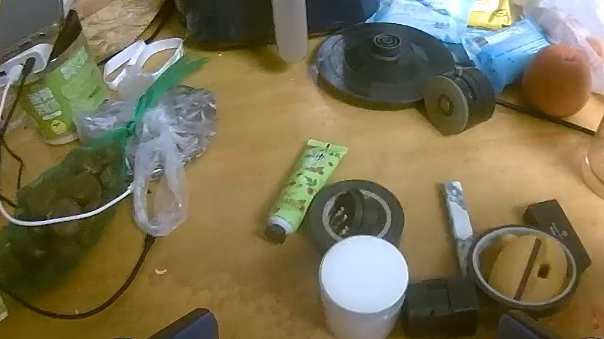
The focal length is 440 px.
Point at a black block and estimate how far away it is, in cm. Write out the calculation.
Position in the image: (440, 307)
Edge pixels: (403, 310), (478, 305)
Apparent size = √((478 - 403)² + (310 - 305)²) = 75 px
True size ≈ 4.6 cm
Distance from the camera = focal length × true size / apparent size = 440 × 4.6 / 75 = 27.0 cm
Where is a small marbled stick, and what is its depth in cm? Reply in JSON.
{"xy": [456, 217], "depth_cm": 32.6}
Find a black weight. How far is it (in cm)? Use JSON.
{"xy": [458, 100], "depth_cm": 36.2}
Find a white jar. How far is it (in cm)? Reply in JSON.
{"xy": [361, 287], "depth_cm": 25.0}
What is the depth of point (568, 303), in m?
0.272
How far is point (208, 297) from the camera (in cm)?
28.5
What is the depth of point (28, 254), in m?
0.265
